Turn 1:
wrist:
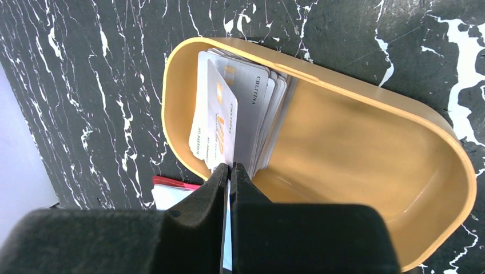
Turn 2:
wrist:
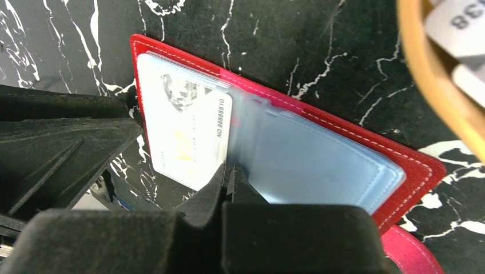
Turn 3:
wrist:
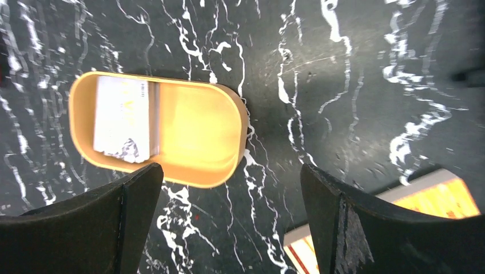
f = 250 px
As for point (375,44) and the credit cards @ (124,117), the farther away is the credit cards @ (124,117).
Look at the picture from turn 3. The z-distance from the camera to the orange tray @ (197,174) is 0.27 meters.
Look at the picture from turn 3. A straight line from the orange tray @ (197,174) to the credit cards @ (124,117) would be 0.10 meters long.
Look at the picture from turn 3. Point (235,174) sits 0.28 meters from the camera.
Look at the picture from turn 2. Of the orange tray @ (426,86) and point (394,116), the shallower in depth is the orange tray @ (426,86).
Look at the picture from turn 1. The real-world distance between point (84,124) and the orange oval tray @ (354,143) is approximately 0.38 meters.
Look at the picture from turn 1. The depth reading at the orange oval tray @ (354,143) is 0.16 meters.
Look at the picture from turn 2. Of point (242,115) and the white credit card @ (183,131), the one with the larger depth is the white credit card @ (183,131).
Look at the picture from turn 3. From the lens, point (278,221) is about 0.29 meters away.
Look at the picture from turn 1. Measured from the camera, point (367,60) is 0.14 meters away.
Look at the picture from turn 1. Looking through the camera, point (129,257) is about 0.03 meters away.
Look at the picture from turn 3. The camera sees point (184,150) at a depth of 0.29 meters.
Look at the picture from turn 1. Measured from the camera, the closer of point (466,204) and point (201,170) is point (466,204).
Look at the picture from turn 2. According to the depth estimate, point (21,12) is 0.19 meters from the camera.
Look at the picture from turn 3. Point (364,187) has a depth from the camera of 0.25 meters.
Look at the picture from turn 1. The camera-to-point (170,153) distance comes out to 0.28 meters.
